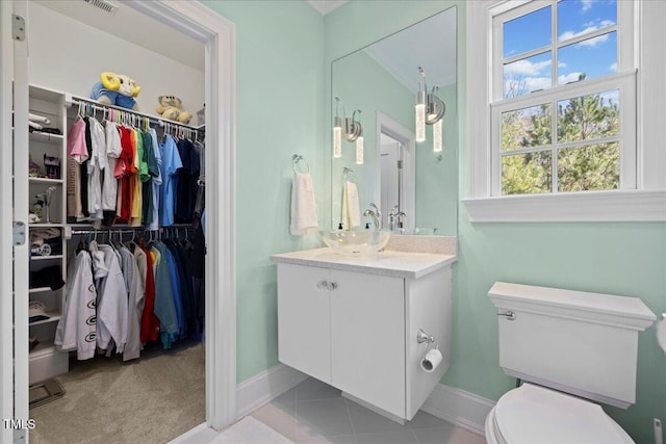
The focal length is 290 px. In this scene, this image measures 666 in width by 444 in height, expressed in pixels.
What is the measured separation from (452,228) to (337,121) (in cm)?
112

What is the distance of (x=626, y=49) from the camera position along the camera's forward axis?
123 centimetres

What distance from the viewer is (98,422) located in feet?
5.19

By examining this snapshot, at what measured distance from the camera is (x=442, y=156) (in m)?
1.66

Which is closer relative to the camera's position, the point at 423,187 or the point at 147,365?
the point at 423,187

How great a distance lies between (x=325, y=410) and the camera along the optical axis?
5.54 ft

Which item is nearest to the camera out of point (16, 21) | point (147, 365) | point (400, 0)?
point (16, 21)

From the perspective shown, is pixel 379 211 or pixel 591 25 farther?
pixel 379 211

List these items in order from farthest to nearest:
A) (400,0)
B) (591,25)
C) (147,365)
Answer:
(147,365), (400,0), (591,25)

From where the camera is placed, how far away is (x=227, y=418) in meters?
1.54

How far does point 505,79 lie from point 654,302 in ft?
3.90

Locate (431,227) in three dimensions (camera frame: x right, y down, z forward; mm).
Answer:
(575, 30, 1701)

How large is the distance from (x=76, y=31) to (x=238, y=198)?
2.35 m

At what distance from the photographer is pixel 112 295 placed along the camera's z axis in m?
2.17

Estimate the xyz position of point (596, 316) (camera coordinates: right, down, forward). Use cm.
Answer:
(97, 35, 107)

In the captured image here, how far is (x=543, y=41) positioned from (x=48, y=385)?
3.55 m

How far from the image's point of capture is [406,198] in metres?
1.83

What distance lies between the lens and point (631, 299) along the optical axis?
1143 millimetres

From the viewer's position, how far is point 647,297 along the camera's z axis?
1.15 m

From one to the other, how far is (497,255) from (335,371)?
997 millimetres

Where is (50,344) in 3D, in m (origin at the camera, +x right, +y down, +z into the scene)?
(-2.04, 0.89, 2.10)

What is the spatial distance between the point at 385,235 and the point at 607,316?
939mm

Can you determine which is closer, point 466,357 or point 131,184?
point 466,357
